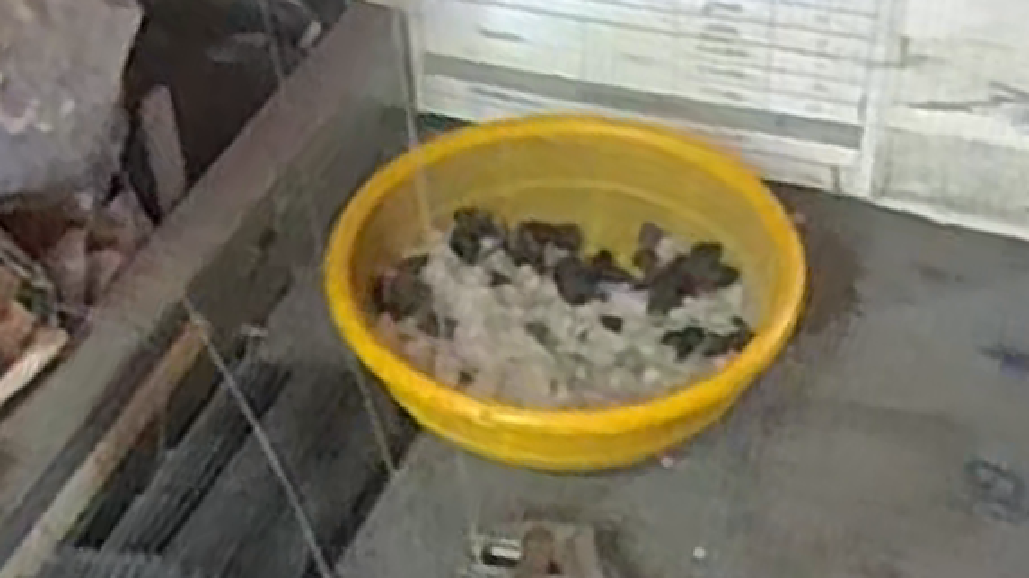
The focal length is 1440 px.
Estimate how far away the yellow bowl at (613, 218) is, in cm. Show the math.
Edge pixels: (324, 294), (807, 294)
True span ≈ 25.5 cm
Span in pixels = 807 - 324 = 483 px
Distance = focal length · true span / span in pixels = 1440 · 25.5 / 483 = 76.0 cm
